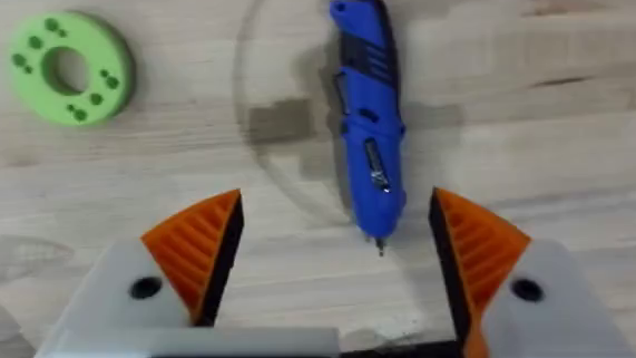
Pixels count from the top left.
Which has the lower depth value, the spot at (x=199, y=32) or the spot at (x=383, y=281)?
The spot at (x=199, y=32).
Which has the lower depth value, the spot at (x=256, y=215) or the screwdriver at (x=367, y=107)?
The screwdriver at (x=367, y=107).
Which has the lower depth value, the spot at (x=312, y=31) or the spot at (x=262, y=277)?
The spot at (x=312, y=31).
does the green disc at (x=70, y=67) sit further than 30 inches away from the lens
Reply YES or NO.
NO.
